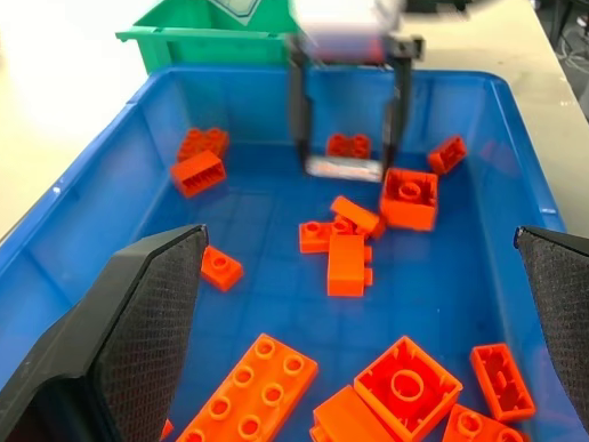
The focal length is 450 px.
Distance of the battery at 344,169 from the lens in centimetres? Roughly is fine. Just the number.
28
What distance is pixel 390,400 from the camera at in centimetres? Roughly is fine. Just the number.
18
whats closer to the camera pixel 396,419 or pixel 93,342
pixel 93,342
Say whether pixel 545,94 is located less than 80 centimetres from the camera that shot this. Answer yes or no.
yes
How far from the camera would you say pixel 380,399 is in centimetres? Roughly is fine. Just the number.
18
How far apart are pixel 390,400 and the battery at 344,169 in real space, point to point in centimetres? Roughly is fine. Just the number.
15
